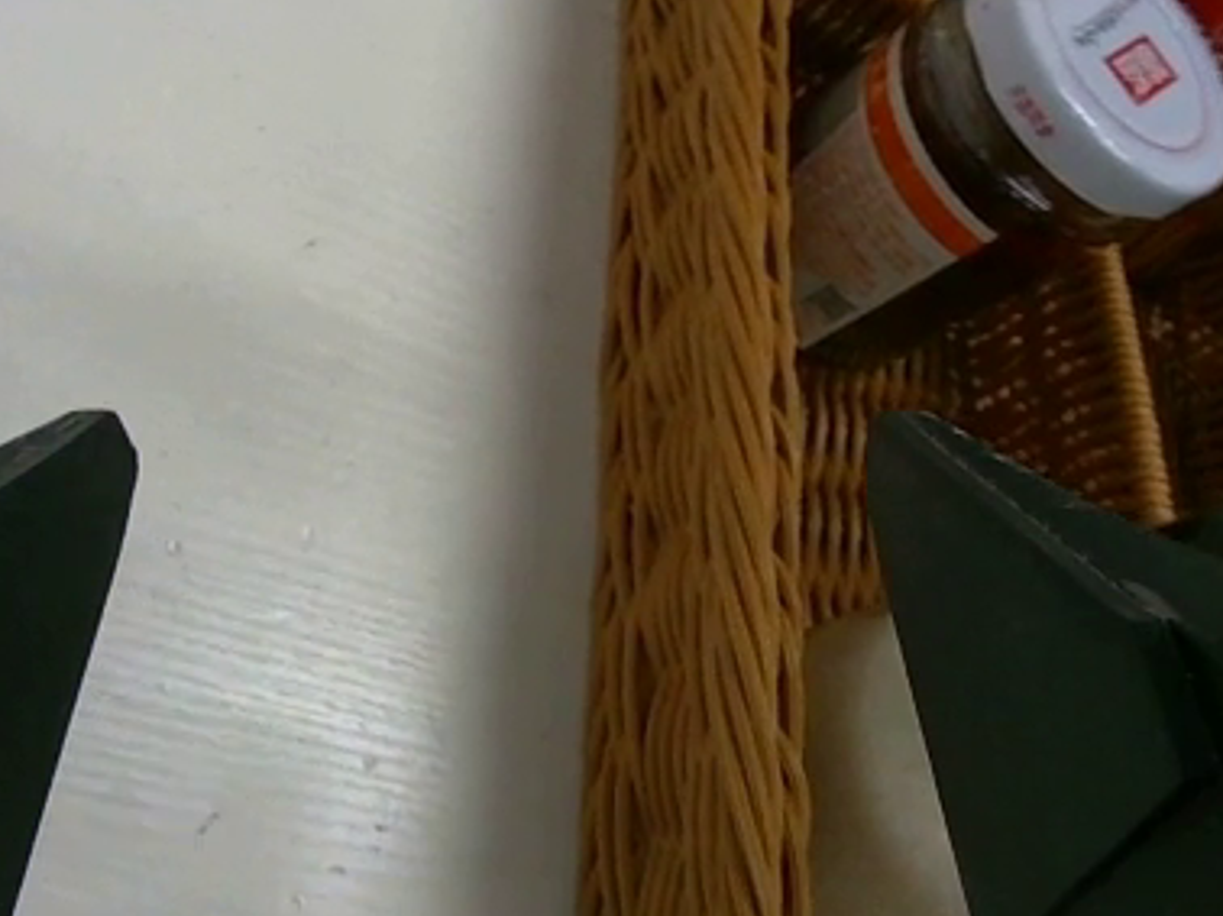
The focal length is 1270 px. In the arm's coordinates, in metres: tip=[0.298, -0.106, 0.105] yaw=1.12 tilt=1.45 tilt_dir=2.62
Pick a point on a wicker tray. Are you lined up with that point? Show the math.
Wicker tray: at (1185, 364)
Going straight down, the gripper lands at: (246, 637)
Error right in the picture: about 0.256 m
Error up in the picture: about 0.107 m
Picture right, in the arm's axes = (cos(yaw), sin(yaw)) = (cos(1.12), sin(1.12)) = (0.436, 0.900)
Picture up, in the arm's axes = (-sin(yaw), cos(yaw)) = (-0.900, 0.436)
Move = error right * picture right + error up * picture up = 0.256 * (0.436, 0.900) + 0.107 * (-0.900, 0.436) = (0.015, 0.277) m
New position = tip + move = (0.298, -0.106) + (0.015, 0.277) = (0.313, 0.171) m
Length of the move = sqrt(0.015^2 + 0.277^2) = 0.277 m
Lined up (within 0.02 m)? 0.277 >= 0.02, so no
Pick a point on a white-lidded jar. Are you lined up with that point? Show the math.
White-lidded jar: at (1049, 111)
Going straight down, the gripper lands at: (246, 637)
Error right in the picture: about 0.103 m
Error up in the picture: about 0.081 m
Picture right, in the arm's axes = (cos(yaw), sin(yaw)) = (cos(1.12), sin(1.12)) = (0.436, 0.900)
Picture up, in the arm's axes = (-sin(yaw), cos(yaw)) = (-0.900, 0.436)
Move = error right * picture right + error up * picture up = 0.103 * (0.436, 0.900) + 0.081 * (-0.900, 0.436) = (-0.028, 0.128) m
New position = tip + move = (0.298, -0.106) + (-0.028, 0.128) = (0.270, 0.022) m
Length of the move = sqrt((-0.028)^2 + 0.128^2) = 0.131 m
Lined up (within 0.02 m)? 0.131 >= 0.02, so no
